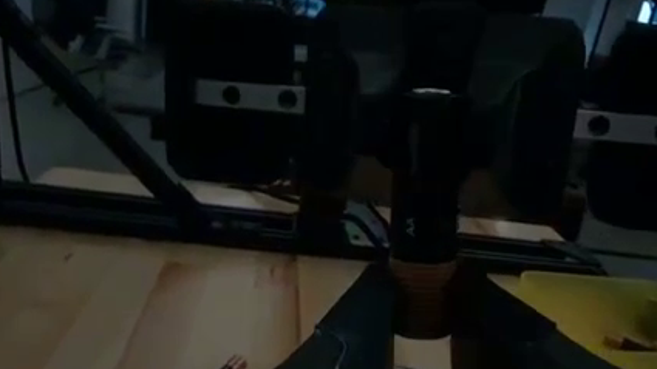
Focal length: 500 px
| less depth (the point at (70,348) vs the point at (99,124)) | point at (70,348) |
| the point at (61,292) depth from viewpoint (cm) | 45 |
| true distance the point at (70,348) to the point at (360,218) (cm) | 34 |
| the point at (360,218) distance from viewpoint (cm) | 61 |
